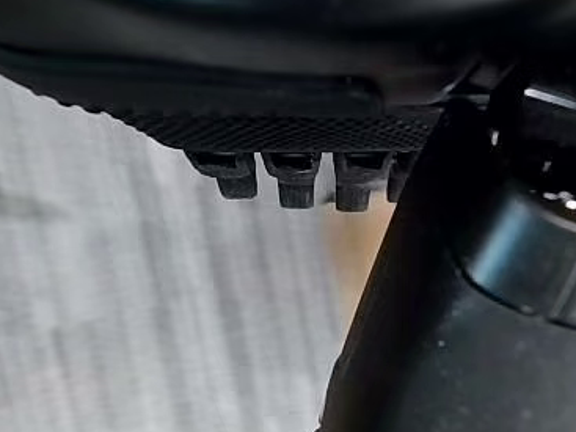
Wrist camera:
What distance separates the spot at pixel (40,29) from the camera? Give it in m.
It's roughly 0.057m from the lens.
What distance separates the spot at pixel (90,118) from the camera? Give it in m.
It's roughly 0.644m from the lens.
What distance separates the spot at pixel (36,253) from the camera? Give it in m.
It's roughly 0.599m from the lens.
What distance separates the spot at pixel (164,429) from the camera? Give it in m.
It's roughly 0.670m from the lens.
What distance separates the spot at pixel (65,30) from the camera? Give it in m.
It's roughly 0.056m from the lens.
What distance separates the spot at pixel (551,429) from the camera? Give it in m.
It's roughly 0.066m from the lens.
